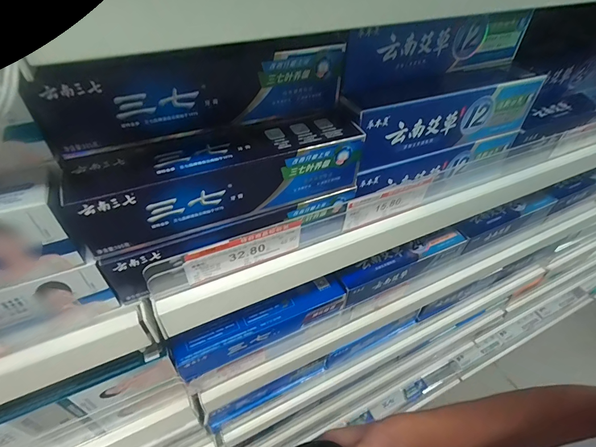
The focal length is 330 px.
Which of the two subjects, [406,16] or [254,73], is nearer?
[254,73]

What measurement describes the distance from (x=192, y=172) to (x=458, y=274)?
52.8cm

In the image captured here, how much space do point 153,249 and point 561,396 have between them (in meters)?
0.485

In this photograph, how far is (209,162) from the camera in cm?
22.7

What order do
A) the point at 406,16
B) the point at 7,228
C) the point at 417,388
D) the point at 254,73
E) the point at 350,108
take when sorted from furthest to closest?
the point at 417,388 → the point at 406,16 → the point at 350,108 → the point at 254,73 → the point at 7,228

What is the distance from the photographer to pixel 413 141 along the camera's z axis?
0.309 meters

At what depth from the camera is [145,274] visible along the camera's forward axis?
250 millimetres

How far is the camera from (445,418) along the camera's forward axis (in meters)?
0.413

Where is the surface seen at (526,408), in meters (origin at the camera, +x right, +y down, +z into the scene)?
(0.276, 0.224, 0.403)

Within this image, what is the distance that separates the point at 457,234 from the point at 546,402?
0.240m

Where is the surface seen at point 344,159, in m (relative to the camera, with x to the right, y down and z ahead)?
(0.037, -0.052, 0.269)

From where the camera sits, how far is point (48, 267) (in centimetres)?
21.2

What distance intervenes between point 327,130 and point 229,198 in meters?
0.094

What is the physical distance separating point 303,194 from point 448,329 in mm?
834

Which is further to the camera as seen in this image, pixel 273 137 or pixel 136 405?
pixel 136 405

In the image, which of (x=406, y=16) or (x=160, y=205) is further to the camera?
(x=406, y=16)

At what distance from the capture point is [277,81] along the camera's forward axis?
0.819 ft

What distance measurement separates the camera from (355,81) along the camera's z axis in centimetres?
27.9

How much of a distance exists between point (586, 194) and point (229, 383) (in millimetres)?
757

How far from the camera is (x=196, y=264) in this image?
0.868 feet

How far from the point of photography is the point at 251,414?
1.981 feet

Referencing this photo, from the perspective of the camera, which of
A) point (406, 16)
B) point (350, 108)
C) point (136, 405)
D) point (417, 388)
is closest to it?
point (350, 108)

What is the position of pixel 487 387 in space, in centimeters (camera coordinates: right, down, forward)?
(86.2, 74.8, 152.2)
